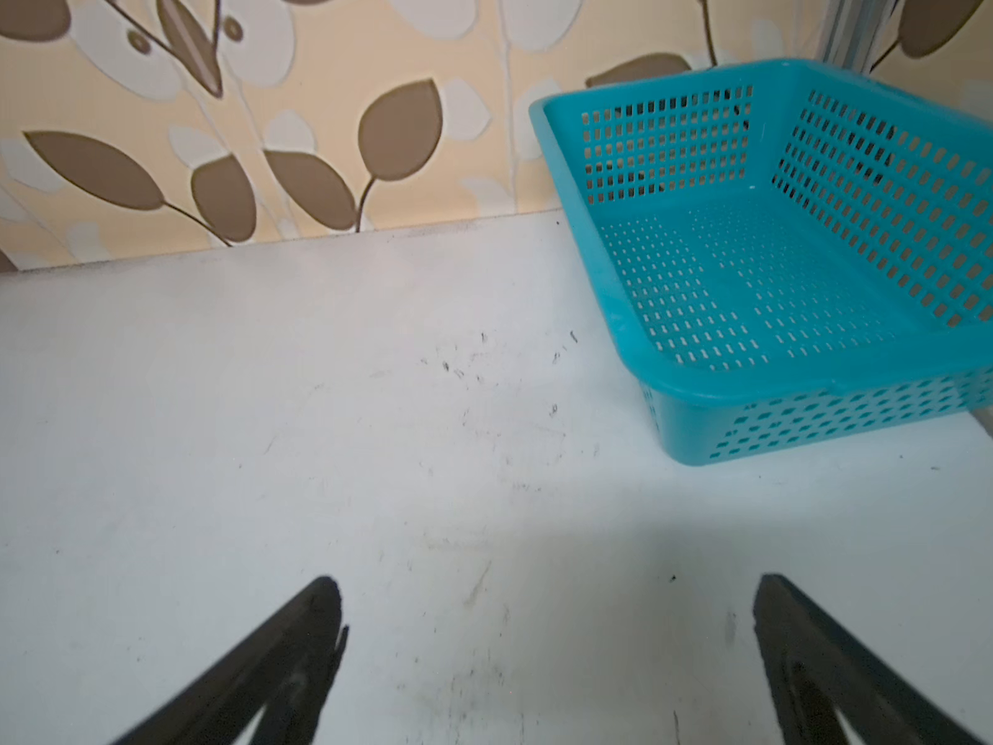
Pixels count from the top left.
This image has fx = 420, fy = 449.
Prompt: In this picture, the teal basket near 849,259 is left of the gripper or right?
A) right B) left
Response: A

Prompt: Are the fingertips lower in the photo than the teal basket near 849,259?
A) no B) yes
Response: B

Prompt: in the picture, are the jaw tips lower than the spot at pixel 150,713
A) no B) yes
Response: A

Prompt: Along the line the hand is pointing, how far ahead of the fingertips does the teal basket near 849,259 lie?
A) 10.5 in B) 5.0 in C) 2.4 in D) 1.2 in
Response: A

